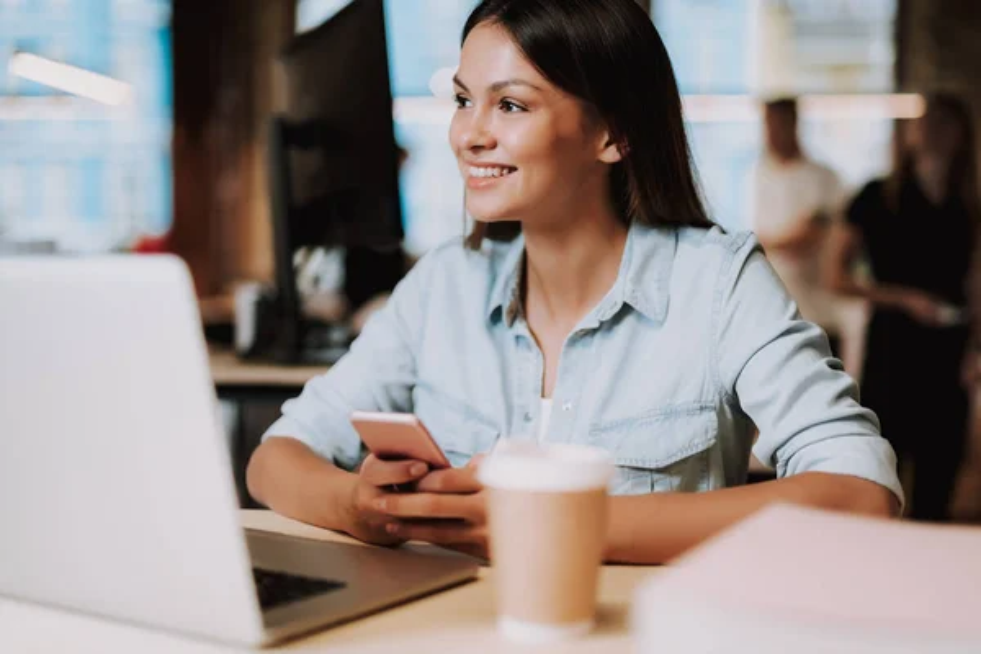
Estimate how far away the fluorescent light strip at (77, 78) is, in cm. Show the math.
Endpoints: (9, 60), (132, 98)
True size ≈ 24.1 cm
Size in the image = sqrt((132 - 9)^2 + (98 - 60)^2) = 129 px
Focal length ≈ 1260 px
Distance from the camera = focal length * true size / size in the image = 1260 * 24.1 / 129 = 235.4 cm
